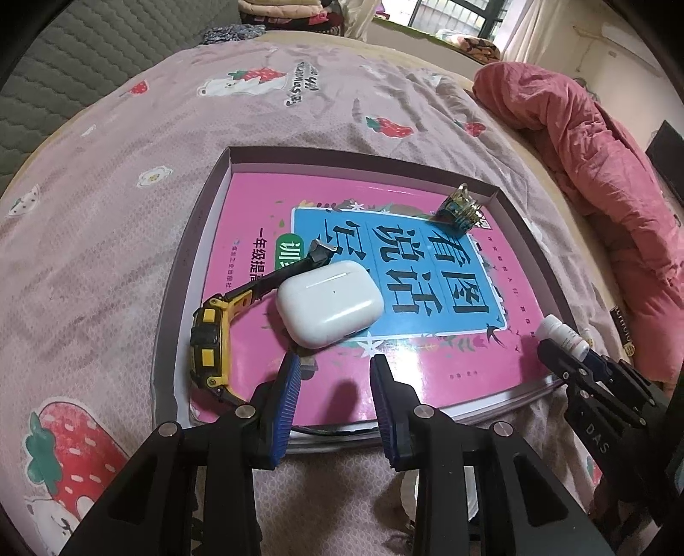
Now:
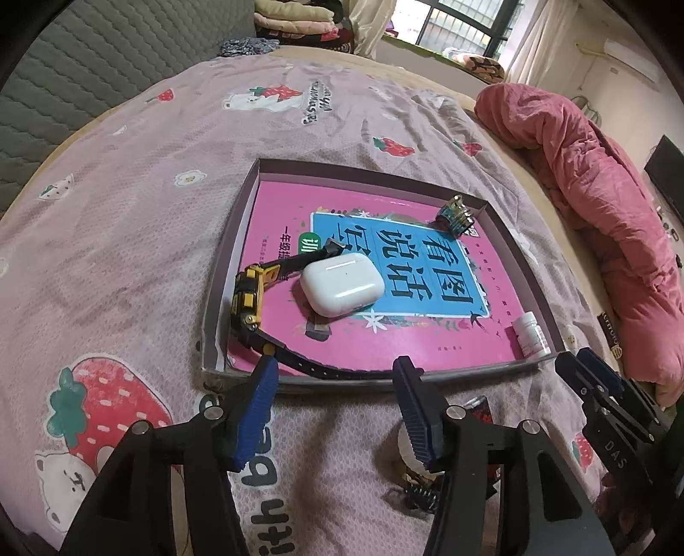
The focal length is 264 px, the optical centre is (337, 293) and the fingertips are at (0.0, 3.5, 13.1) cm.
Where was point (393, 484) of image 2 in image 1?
[396, 531]
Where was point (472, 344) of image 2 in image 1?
[489, 366]
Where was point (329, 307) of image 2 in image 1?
[313, 337]
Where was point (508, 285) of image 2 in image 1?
[526, 286]
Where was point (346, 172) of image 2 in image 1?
[335, 157]
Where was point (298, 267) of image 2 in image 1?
[274, 286]
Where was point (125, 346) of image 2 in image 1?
[86, 386]
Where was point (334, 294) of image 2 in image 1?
[318, 320]
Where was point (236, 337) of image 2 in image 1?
[200, 389]
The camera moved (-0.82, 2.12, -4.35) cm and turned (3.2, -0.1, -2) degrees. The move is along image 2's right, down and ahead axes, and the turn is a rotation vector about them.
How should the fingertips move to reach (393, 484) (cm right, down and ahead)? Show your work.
Same point in image 1: (396, 531)
Lens distortion: too large to triangulate
Depth ≈ 14.1 cm
Right of the camera ≈ 3.8 cm
Down from the camera ≈ 12.8 cm
Offset = (right, down, depth) - fingertips = (3.8, 12.8, 14.1) - (0.0, 3.5, 13.1) = (3.8, 9.3, 1.0) cm
Between the fingers? no
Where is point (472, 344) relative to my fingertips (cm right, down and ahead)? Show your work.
Same point in image 1: (489, 366)
Lens distortion: too large to triangulate
Depth ≈ 20.3 cm
Right of the camera ≈ 11.6 cm
Down from the camera ≈ 4.4 cm
Offset = (right, down, depth) - fingertips = (11.6, 4.4, 20.3) - (0.0, 3.5, 13.1) = (11.6, 0.9, 7.2) cm
Between the fingers? no
